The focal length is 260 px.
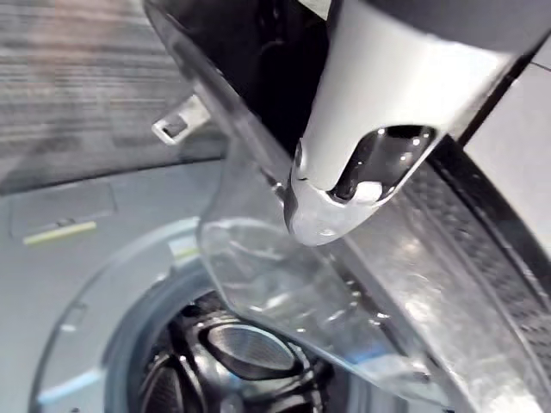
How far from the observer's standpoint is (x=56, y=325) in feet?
0.941

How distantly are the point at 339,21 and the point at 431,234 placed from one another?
105 millimetres

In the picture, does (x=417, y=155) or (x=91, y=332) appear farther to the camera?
(x=91, y=332)

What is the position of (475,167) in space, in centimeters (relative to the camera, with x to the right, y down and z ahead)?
(8.2, -1.9, 11.2)

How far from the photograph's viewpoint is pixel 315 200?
75 millimetres

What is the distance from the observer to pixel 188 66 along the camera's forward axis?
0.138 meters

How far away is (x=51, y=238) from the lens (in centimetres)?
34.3

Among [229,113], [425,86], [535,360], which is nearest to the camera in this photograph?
[425,86]

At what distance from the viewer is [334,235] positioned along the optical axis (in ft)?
0.298

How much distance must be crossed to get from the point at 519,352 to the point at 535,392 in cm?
1.9

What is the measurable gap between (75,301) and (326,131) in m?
0.375

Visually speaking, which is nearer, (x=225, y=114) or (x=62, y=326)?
(x=225, y=114)

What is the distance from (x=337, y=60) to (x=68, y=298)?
39.0 centimetres

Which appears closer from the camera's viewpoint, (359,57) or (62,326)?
(359,57)

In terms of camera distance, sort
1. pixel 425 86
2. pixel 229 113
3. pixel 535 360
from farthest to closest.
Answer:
pixel 229 113 → pixel 535 360 → pixel 425 86

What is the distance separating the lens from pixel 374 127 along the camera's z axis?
0.053 meters

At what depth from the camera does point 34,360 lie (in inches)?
10.28

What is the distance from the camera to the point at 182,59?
5.45 inches

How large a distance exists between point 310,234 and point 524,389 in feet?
0.316

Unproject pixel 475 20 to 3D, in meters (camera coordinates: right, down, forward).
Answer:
(0.026, -0.026, 0.035)

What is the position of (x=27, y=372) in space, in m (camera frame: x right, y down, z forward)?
(-0.257, 0.161, 0.254)

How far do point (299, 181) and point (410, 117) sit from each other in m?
0.033

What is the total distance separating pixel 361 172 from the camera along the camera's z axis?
6.1 cm
